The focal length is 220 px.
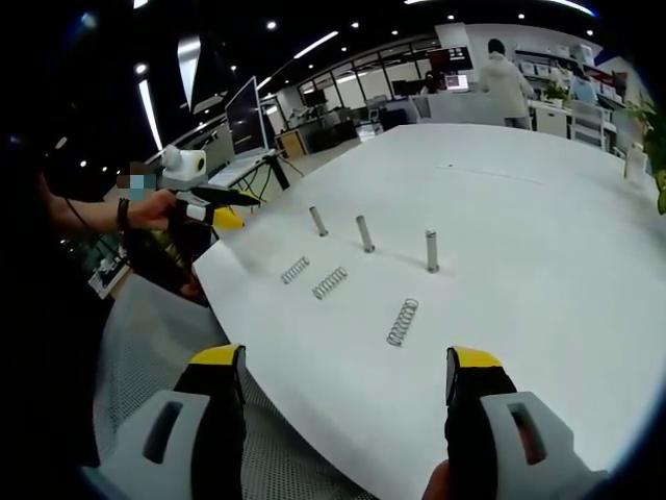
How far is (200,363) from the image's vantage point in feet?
0.261

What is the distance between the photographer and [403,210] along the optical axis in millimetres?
388

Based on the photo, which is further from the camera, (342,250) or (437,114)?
(437,114)

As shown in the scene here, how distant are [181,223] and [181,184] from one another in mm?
78

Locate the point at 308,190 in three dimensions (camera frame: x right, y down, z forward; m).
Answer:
(-0.100, -0.194, 0.637)

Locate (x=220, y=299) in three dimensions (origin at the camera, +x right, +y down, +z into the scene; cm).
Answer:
(-23.0, 8.5, 36.5)

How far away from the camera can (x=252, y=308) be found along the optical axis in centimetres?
31.8

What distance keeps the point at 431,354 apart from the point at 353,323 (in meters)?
0.097

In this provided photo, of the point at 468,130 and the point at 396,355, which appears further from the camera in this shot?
the point at 468,130

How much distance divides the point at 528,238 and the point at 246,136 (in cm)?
79.9

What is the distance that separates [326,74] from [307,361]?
6702mm

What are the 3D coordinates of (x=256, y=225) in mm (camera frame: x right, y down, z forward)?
(-232, -79, 565)

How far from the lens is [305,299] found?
0.983 ft

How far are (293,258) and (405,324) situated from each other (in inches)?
9.17

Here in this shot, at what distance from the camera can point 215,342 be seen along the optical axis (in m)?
0.300

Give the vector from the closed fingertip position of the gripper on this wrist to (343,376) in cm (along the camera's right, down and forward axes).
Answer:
(-0.2, 6.1, 7.3)

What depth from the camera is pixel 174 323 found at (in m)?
0.263

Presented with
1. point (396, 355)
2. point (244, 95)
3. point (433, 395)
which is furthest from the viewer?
point (244, 95)

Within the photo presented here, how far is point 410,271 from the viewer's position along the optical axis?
27.6 centimetres

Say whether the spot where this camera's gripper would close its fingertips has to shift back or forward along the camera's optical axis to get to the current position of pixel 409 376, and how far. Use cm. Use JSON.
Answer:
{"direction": "forward", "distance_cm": 5.1}

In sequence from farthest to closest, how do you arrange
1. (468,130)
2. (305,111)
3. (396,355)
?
(305,111)
(468,130)
(396,355)

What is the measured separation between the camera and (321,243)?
39.4 centimetres

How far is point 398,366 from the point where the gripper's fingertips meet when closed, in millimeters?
93

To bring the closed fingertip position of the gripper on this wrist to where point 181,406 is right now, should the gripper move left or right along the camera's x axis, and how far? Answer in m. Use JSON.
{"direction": "left", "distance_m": 0.062}

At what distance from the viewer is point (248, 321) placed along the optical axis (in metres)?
0.300

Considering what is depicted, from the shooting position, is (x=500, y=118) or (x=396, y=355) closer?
(x=396, y=355)

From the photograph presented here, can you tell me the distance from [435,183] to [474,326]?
339 mm
